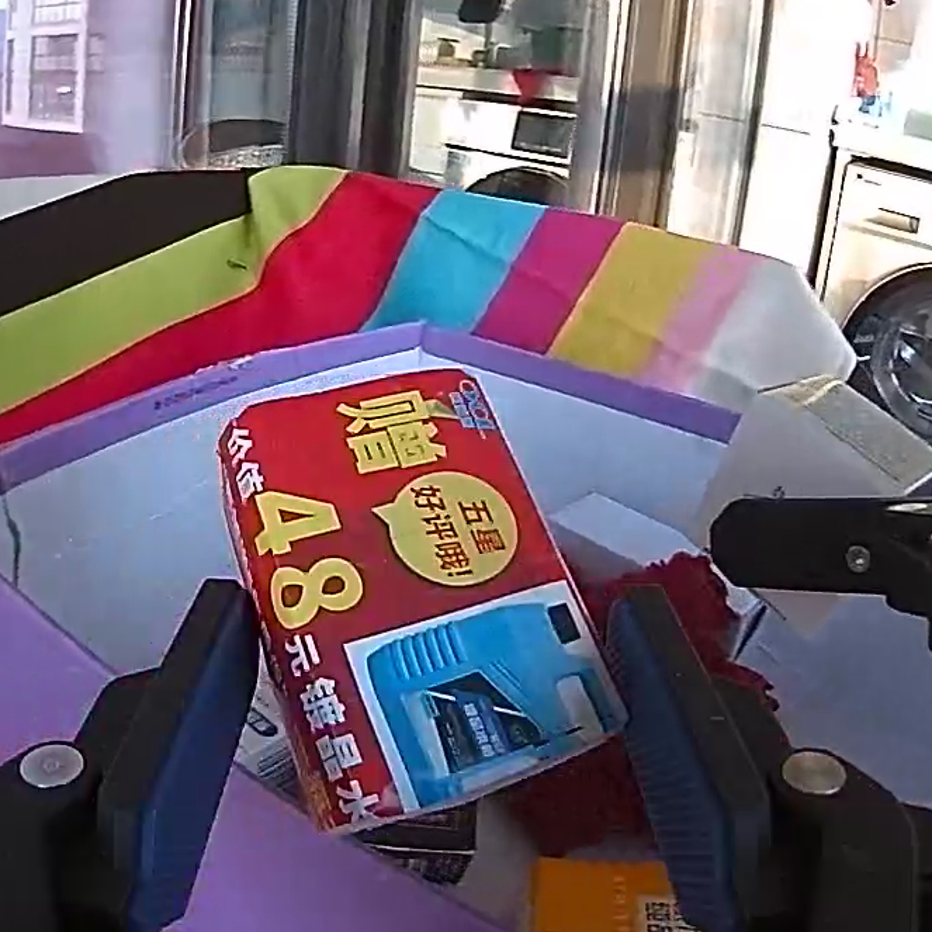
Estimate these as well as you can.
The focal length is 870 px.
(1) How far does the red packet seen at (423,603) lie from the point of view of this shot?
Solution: In camera coordinates, the red packet seen at (423,603) has a depth of 10.7 cm.
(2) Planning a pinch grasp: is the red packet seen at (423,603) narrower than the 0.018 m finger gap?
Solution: Nope
